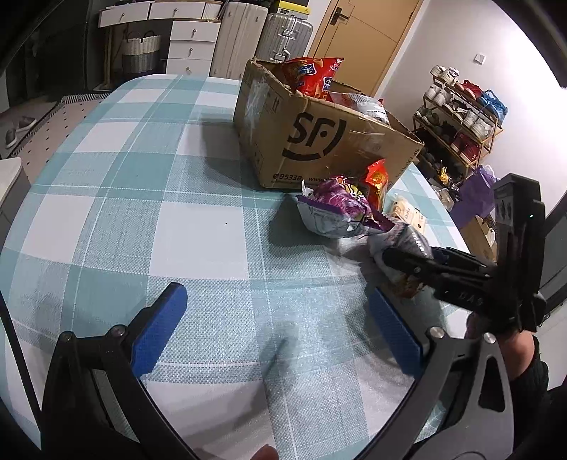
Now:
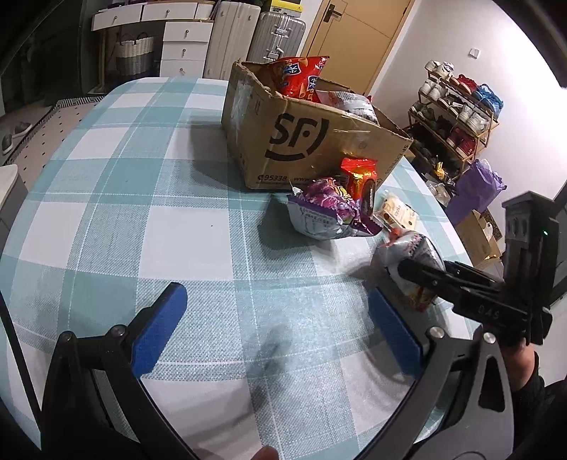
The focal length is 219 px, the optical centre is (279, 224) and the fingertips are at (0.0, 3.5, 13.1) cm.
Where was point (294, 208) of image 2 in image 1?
[303, 208]
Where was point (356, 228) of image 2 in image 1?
[367, 225]
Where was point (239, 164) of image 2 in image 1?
[253, 163]
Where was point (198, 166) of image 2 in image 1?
[210, 163]
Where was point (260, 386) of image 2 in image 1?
[277, 388]
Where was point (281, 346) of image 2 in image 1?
[297, 347]
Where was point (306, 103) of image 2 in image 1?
[325, 103]
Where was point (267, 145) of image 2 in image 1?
[284, 144]
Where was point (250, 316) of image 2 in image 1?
[266, 316]
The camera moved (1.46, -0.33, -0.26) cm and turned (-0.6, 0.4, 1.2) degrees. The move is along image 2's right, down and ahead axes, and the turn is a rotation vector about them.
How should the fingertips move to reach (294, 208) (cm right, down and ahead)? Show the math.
In image 1: (303, 208)
Lens distortion: small
With the camera's turn undone = (303, 208) rotated by (0.6, -0.4, -1.2) degrees = (301, 205)
Parallax in x = 301 - 294 = 7 px, too small to triangulate
Estimated depth: about 21.4 cm
Right of the camera = (x - centre x) * depth / focal length = (294 - 279) * 21.4 / 219 = 1.5 cm
Down from the camera = (y - centre y) * depth / focal length = (208 - 224) * 21.4 / 219 = -1.6 cm
From the fingertips = (right, down, depth) - fingertips = (1.5, -1.6, 21.4) - (0.0, 3.5, 13.1) = (1.5, -5.1, 8.3) cm
Between the fingers? no
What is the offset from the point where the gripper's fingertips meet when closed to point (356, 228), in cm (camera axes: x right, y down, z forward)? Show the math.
In image 1: (367, 225)
Lens distortion: too large to triangulate
Estimated depth: about 21.1 cm
Right of the camera: about 7.8 cm
Down from the camera: about 0.3 cm
From the fingertips = (right, down, depth) - fingertips = (7.8, 0.3, 21.1) - (0.0, 3.5, 13.1) = (7.8, -3.2, 8.0) cm
Between the fingers? no
